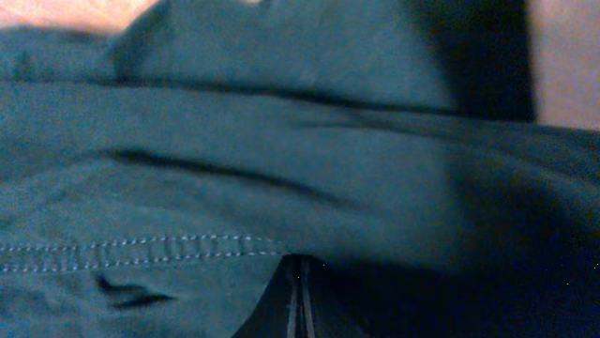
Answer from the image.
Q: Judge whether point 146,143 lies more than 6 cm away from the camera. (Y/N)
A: Y.
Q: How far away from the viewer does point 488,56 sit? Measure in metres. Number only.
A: 0.107
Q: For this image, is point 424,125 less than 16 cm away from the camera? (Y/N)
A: Y.
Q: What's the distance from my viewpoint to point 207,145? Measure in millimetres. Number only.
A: 123
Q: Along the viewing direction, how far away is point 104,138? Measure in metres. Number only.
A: 0.133
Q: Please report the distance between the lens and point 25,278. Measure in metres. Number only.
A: 0.129
